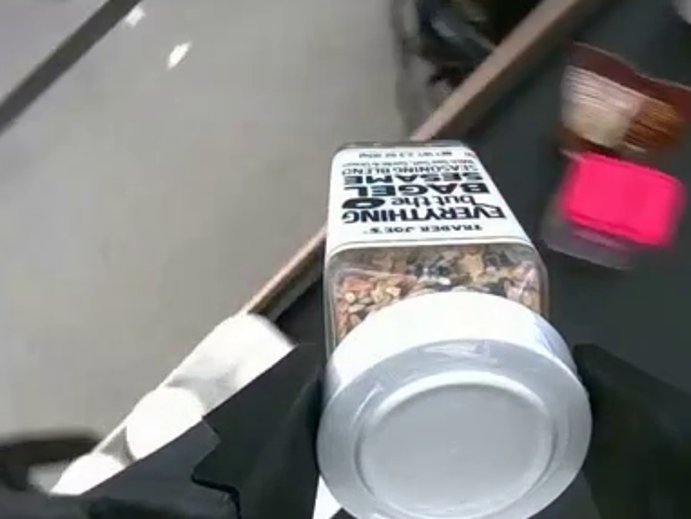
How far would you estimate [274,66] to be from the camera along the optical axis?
147.7 centimetres

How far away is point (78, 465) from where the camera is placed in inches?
14.04

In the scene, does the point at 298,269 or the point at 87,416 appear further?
the point at 87,416

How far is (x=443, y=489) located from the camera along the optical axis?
0.314ft

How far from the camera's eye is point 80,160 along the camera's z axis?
152.2 centimetres

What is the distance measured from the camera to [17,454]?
462 millimetres

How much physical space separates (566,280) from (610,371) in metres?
0.367

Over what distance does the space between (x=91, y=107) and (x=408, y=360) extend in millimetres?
1649

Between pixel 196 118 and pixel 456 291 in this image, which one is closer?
pixel 456 291

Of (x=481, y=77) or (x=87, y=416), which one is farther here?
(x=87, y=416)

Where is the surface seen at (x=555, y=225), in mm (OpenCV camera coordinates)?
(152, -24, 415)

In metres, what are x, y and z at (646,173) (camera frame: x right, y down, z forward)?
(0.191, -0.055, 0.360)

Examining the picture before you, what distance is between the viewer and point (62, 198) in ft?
4.951

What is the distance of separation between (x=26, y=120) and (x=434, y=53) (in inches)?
42.13

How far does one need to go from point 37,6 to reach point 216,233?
0.833 metres

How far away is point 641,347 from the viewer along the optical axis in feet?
1.357

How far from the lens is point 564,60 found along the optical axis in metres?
0.470
